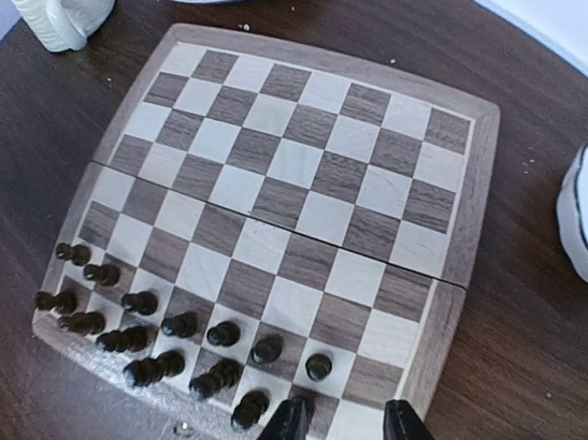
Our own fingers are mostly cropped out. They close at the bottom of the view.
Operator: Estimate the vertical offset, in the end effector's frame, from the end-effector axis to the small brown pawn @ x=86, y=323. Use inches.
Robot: 1.9 in down
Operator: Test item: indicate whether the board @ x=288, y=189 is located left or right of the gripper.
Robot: left
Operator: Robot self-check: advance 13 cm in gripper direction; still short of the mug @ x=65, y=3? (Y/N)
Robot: Y
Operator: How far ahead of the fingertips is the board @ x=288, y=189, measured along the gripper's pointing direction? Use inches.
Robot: 6.3 in
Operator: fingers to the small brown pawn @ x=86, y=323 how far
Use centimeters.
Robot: 18.9 cm
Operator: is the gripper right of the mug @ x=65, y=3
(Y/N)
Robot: Y
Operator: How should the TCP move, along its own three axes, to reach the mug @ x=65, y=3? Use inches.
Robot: 10.5 in left, 7.4 in up, 9.4 in forward
